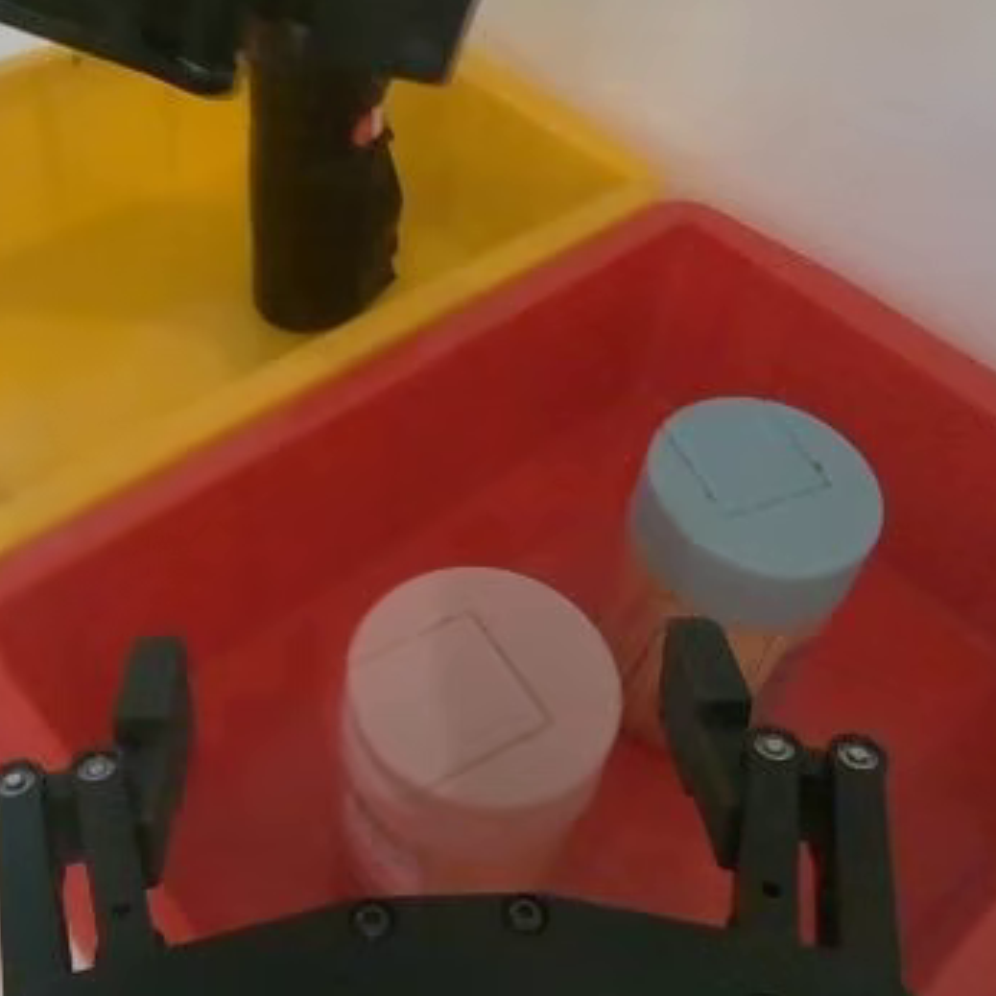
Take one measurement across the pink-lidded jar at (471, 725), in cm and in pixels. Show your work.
True size: about 4.9 cm
Edge pixels: (343, 725), (620, 725)
Size in pixels = 620 - 343 = 277 px
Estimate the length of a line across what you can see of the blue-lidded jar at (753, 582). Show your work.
True size: about 4.4 cm
Edge pixels: (629, 541), (834, 609)
Size in pixels = sqrt((834 - 629)^2 + (609 - 541)^2) = 216 px
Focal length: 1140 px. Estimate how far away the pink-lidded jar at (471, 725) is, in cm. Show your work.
Distance from the camera = focal length * true size / size in pixels = 1140 * 4.9 / 277 = 20.2 cm
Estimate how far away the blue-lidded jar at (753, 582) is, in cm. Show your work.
Distance from the camera = focal length * true size / size in pixels = 1140 * 4.4 / 216 = 23.2 cm
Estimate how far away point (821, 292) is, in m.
0.309
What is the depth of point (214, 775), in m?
0.273
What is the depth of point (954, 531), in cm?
30.3
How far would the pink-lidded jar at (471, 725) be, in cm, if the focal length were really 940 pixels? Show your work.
Distance from the camera = focal length * true size / size in pixels = 940 * 4.9 / 277 = 16.6 cm
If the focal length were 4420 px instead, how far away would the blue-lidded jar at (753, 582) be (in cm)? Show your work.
Distance from the camera = focal length * true size / size in pixels = 4420 * 4.4 / 216 = 90.0 cm
